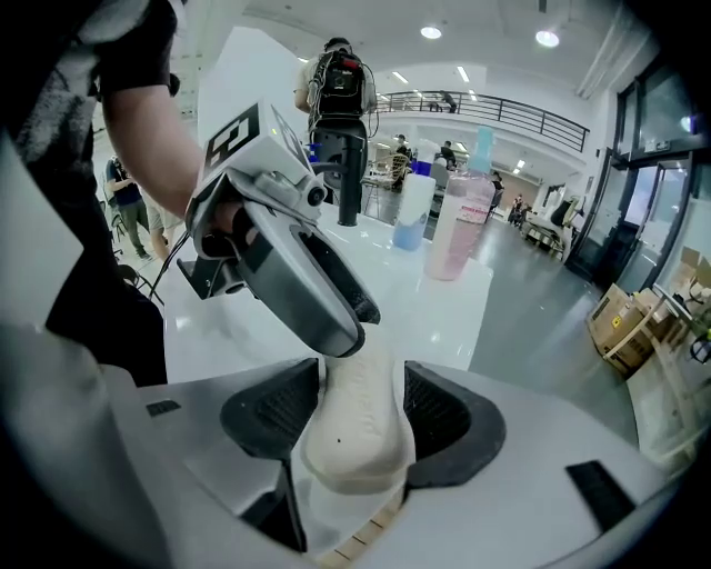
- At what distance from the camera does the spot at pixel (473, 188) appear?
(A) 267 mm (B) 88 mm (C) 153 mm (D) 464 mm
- (C)
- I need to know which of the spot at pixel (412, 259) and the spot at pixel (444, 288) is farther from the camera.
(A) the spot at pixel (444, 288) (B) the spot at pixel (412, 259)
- (B)
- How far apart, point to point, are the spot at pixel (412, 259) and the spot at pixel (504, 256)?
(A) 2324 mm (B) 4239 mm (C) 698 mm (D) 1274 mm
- (A)
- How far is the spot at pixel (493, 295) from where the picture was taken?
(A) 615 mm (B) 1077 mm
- (B)
